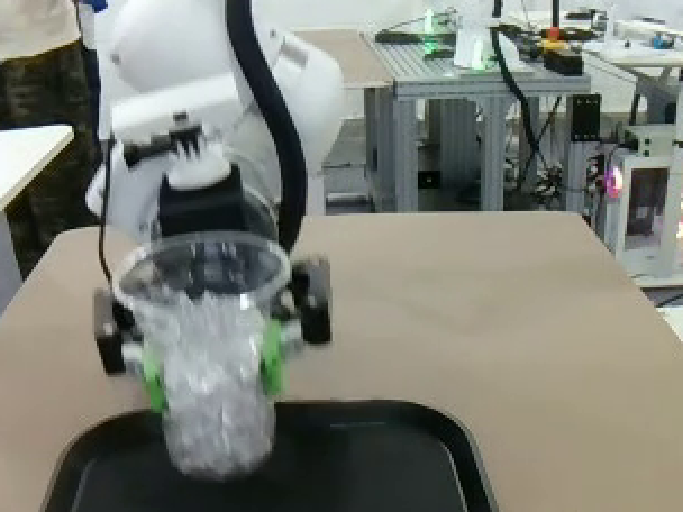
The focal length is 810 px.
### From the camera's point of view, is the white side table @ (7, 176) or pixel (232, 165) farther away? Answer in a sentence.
Between pixel (232, 165) and the white side table @ (7, 176), the more distant from the lens is the white side table @ (7, 176).

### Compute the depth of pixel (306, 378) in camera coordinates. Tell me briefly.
The range from the camera to pixel (306, 378) is 601 mm.

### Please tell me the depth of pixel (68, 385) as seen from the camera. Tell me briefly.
From the lens, pixel (68, 385) is about 602 mm away.

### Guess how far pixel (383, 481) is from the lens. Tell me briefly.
In camera coordinates, pixel (383, 481) has a depth of 489 mm.

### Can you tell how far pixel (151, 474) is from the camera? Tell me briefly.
Pixel (151, 474) has a depth from the camera of 498 mm.

